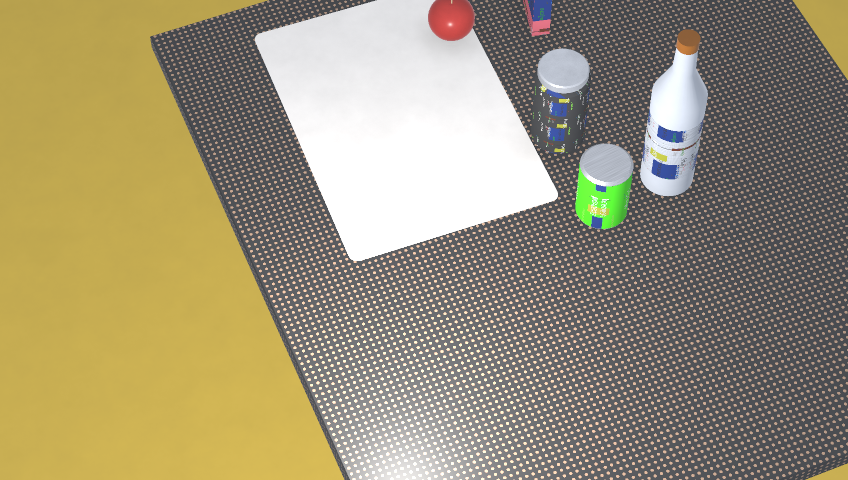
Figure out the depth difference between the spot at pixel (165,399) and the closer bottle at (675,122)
~0.68 metres.
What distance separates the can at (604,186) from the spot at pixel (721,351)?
~0.27 metres.
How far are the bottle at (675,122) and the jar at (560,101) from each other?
~0.17 metres.
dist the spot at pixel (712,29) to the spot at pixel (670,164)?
~0.34 metres.
